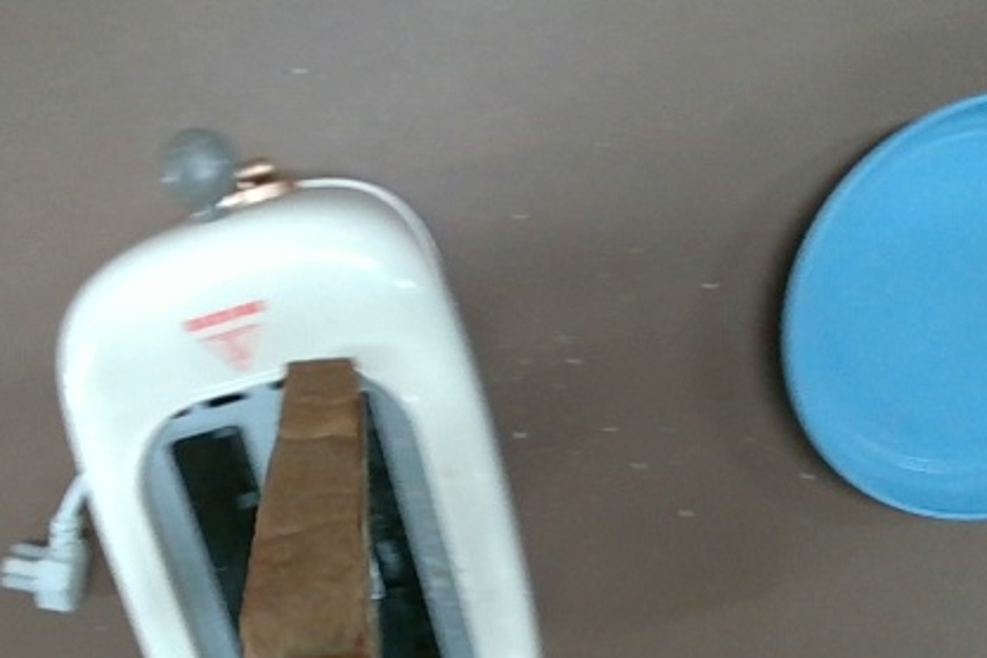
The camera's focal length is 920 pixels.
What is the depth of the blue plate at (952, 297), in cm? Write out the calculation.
Real span: about 19.2 cm
Edges: (949, 107), (949, 517)
Span in pixels = 517 - 107 = 410 px
Distance from the camera = focal length * real span / span in pixels = 920 * 19.2 / 410 = 43.1 cm
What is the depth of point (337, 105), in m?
0.413
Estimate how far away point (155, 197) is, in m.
0.421
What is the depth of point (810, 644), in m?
0.479
